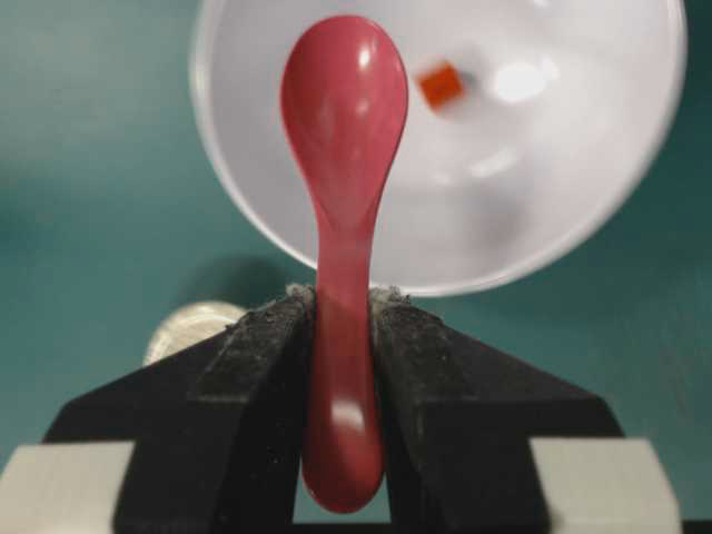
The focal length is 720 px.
Is there a red block in this image? (yes/no) Yes.
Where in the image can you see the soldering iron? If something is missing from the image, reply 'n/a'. n/a
The bowl at [534, 189] to the surface at [704, 336], how far? If something is missing from the image, reply 'n/a'. About 88 mm.
